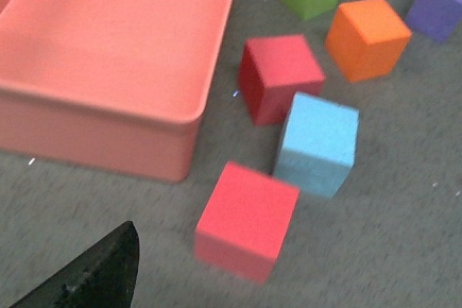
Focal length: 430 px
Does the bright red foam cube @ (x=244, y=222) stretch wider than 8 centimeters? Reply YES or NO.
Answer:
NO.
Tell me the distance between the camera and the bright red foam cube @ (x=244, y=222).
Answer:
Approximately 29.6 centimeters.
